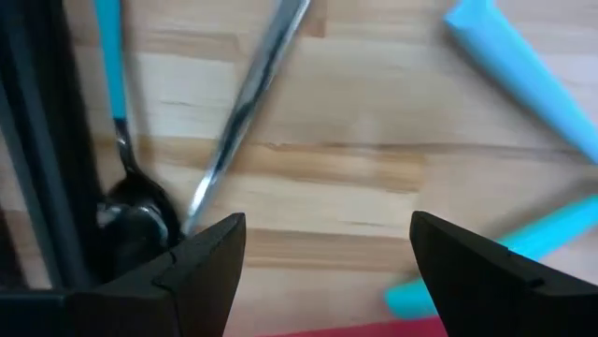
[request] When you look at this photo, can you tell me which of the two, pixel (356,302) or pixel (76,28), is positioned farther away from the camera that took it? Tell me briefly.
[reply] Pixel (356,302), it's more distant.
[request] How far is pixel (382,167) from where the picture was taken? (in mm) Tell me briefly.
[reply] Looks like 135 mm.
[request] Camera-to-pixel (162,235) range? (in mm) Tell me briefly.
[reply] About 137 mm.
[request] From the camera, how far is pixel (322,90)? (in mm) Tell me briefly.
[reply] 124 mm from the camera.
